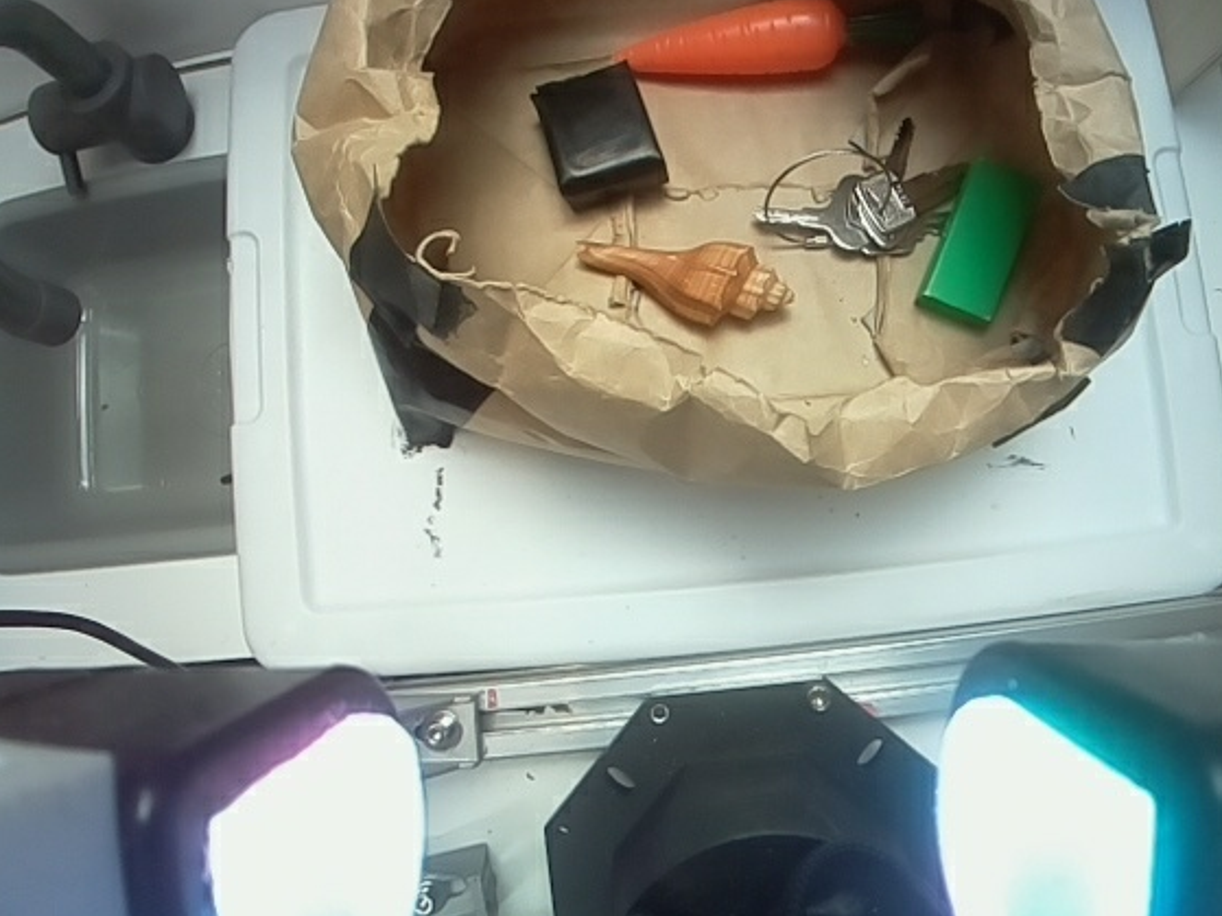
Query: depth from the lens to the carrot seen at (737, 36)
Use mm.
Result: 285 mm
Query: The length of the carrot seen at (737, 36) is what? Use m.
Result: 0.093 m
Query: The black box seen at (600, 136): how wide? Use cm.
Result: 4.1 cm
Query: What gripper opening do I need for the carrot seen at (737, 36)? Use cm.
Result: 2.6 cm
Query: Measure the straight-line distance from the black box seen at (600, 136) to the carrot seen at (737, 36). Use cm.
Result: 7.2 cm
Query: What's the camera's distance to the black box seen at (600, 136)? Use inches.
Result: 10.9 in
